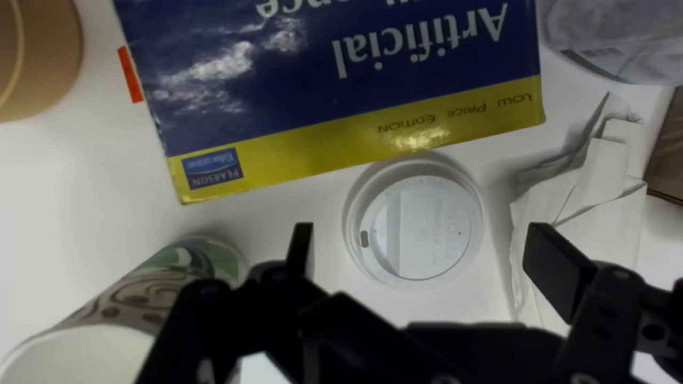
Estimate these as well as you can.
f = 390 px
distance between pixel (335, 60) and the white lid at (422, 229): 4.8 inches
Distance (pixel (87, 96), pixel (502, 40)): 8.5 inches
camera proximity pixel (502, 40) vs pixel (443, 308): pixel (502, 40)
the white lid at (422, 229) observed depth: 9.8 inches
